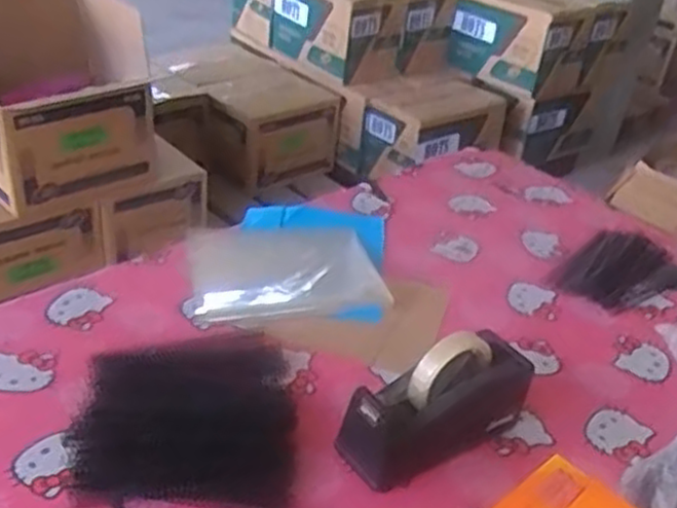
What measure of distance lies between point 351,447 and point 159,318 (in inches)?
13.87

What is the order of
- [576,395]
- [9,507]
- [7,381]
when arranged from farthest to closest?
[576,395] → [7,381] → [9,507]

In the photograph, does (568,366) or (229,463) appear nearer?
(229,463)

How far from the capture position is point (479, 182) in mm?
1423

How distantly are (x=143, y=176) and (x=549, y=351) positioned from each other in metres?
1.630

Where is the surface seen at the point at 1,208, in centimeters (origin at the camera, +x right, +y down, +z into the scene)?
(-93.8, -12.4, 213.8)

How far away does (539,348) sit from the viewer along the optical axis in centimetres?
101.3

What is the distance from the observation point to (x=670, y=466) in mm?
681

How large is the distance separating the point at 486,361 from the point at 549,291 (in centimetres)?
36.4

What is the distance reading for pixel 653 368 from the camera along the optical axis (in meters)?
1.004

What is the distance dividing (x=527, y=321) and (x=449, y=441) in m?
0.323

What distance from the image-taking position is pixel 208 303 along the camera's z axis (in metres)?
1.001

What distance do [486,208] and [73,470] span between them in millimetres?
859

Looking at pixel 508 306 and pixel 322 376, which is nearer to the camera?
pixel 322 376

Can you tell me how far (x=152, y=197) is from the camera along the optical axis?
2424 mm

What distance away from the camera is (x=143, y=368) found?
868 millimetres

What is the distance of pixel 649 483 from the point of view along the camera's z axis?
27.25 inches

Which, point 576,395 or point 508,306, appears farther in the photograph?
point 508,306

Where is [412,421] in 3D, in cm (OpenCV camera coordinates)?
(7.4, 16.8, 75.8)

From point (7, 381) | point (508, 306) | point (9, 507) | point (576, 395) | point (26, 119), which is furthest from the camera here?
point (26, 119)

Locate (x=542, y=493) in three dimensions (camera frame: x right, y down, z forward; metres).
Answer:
(0.142, 0.166, 0.522)

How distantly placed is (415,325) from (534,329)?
6.83 inches

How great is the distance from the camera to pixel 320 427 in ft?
2.740
